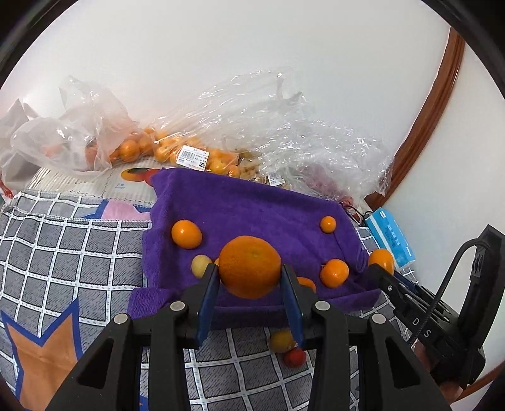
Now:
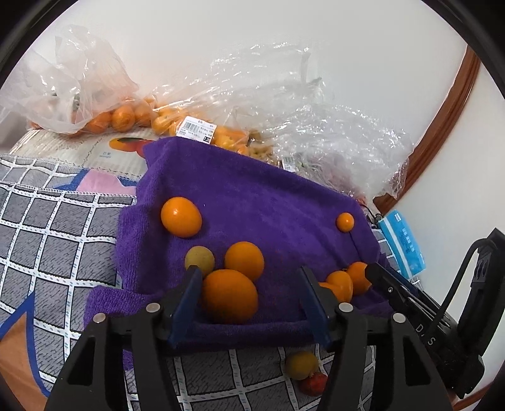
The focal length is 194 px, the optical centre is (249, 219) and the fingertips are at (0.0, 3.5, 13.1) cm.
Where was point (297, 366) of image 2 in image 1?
[278, 340]
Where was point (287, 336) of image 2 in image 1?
[267, 317]
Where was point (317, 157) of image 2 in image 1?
[298, 170]
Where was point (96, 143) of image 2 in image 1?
[110, 175]
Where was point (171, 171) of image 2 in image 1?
[176, 198]
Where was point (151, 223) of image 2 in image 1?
[165, 241]
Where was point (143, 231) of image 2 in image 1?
[161, 247]
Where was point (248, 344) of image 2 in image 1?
[241, 325]
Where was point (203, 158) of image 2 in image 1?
[200, 184]
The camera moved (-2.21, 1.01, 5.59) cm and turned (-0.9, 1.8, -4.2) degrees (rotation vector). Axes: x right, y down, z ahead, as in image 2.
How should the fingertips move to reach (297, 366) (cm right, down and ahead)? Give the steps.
Match in image 1: (278, 340)
Lens distortion: too large to triangulate
Depth ≈ 11.3 cm
Right of the camera ≈ 3.6 cm
Down from the camera ≈ 11.1 cm
From the fingertips = (right, down, depth) − fingertips = (3.6, 11.1, 11.3) − (0.0, 3.5, 13.1) = (3.6, 7.6, -1.8) cm
If I closed now, would that point be between the fingertips? no
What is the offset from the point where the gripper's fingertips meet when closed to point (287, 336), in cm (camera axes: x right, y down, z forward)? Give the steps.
Match in image 1: (267, 317)
Lens distortion: too large to triangulate
Depth ≈ 11.8 cm
Right of the camera ≈ 2.7 cm
Down from the camera ≈ 8.3 cm
From the fingertips = (right, down, depth) − fingertips = (2.7, 8.3, 11.8) − (0.0, 3.5, 13.1) = (2.7, 4.8, -1.3) cm
If I closed now, would that point be between the fingertips? no
